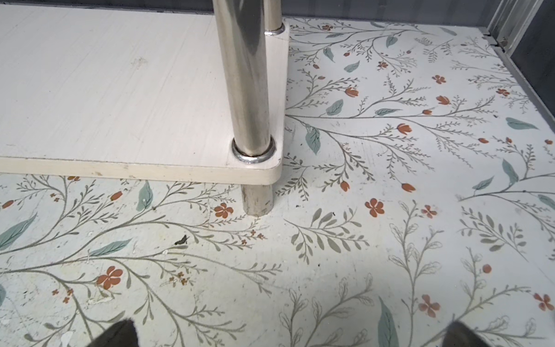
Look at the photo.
Q1. Check: pixel 72,213 nearer than 52 cm to camera?
A1. Yep.

Q2. Could you estimate how far pixel 8,216 is from the camera, in cm?
A2. 25.9

Q3. Estimate how far from the lens pixel 468,270 is. In cm, please.
A3. 22.9

Q4. Can you tell how far pixel 398,280 is from the camera, in cm?
A4. 22.5

Q5. how about pixel 80,237, is it farther than 60 cm from the camera
A5. Nope.

